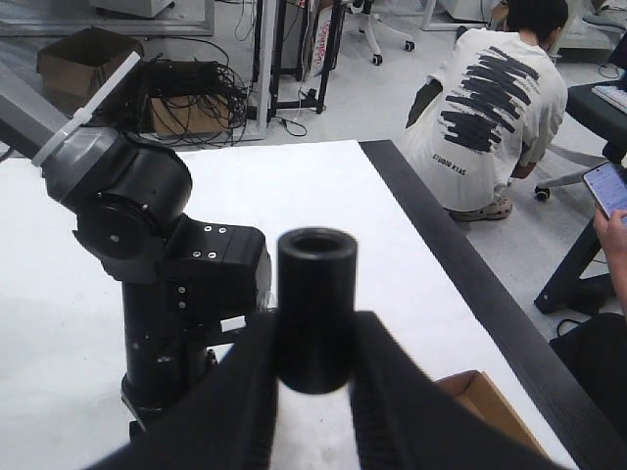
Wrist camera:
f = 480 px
Camera distance of the sleeve?
=> 0.101 m
Tell me how long the sleeve is, end to end.
=> 0.037 m
How far should the jaws open to grab the sleeve?
=> 0.017 m
